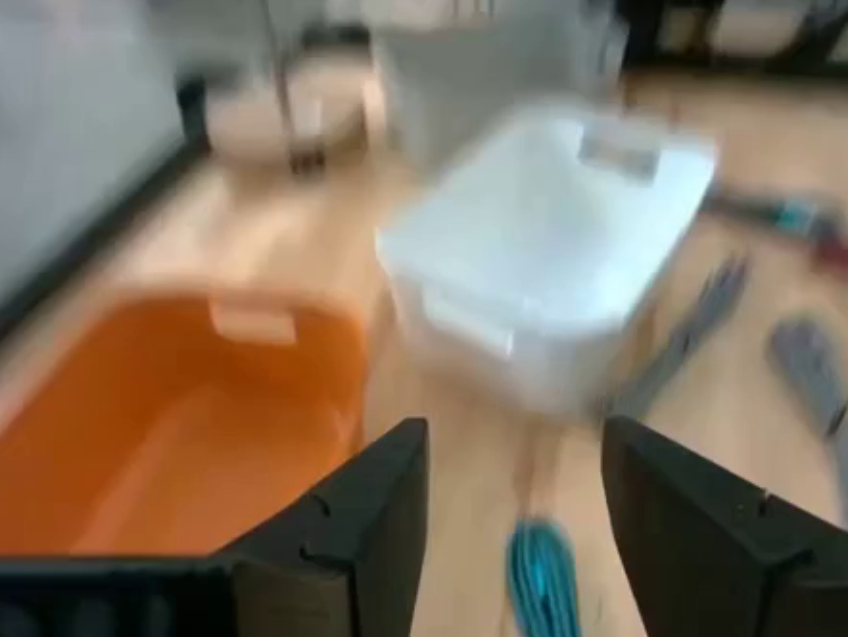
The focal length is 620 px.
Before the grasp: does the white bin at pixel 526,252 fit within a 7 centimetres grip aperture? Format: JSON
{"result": false}
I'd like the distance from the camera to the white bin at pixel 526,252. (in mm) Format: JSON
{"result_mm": 391}
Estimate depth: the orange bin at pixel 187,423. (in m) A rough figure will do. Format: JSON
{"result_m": 0.32}
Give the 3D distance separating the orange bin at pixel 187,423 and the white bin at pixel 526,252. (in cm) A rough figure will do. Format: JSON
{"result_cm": 22}
